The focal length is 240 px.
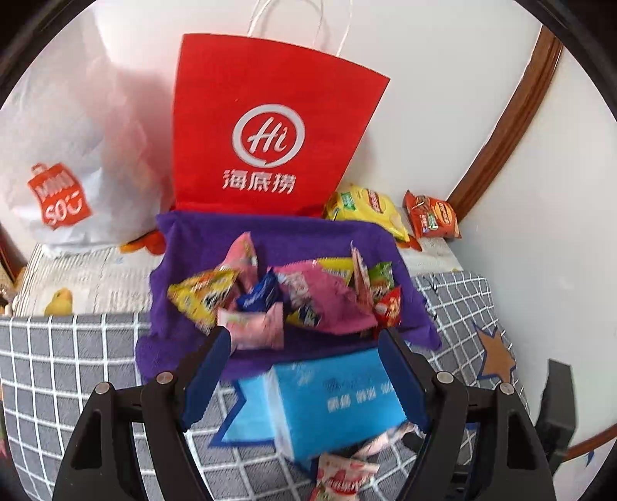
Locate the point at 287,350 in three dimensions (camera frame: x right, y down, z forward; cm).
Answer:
(-1.8, 8.9, 24.7)

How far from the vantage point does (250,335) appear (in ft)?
0.712

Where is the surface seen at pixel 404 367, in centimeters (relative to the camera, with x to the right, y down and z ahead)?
(3.9, 3.9, 8.0)

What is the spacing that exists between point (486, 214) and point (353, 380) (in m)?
0.618

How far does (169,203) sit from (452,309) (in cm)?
51.5

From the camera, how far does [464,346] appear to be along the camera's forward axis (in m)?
0.332

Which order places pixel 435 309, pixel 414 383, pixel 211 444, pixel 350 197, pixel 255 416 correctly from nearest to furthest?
pixel 414 383 < pixel 211 444 < pixel 255 416 < pixel 435 309 < pixel 350 197

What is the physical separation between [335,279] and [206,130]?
0.222 metres

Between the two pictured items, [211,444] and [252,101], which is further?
[252,101]

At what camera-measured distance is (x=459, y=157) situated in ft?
1.528

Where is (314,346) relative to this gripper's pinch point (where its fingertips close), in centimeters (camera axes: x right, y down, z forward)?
(1.2, 5.4, 12.9)

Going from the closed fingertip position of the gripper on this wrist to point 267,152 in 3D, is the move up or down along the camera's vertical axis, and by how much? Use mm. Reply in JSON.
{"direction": "up", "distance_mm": 175}

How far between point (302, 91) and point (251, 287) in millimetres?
224

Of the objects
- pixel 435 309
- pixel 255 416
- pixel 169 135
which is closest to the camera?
pixel 255 416

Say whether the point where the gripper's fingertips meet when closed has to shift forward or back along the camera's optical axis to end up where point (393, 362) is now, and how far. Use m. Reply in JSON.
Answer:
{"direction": "back", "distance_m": 0.040}

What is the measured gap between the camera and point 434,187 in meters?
0.543

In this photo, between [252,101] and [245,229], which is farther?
[245,229]

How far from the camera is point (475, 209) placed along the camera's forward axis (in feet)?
1.774

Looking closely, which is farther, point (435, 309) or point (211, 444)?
point (435, 309)

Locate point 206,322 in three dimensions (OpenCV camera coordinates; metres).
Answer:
(-0.090, 0.050, 0.201)

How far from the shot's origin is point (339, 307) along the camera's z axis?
9.93 inches

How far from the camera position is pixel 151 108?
226 millimetres

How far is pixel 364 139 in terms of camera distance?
1.273 ft

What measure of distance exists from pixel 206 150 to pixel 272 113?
0.285ft

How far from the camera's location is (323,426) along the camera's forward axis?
16.2cm

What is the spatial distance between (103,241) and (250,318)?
23.9 centimetres

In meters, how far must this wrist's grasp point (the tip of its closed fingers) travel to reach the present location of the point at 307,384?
0.081
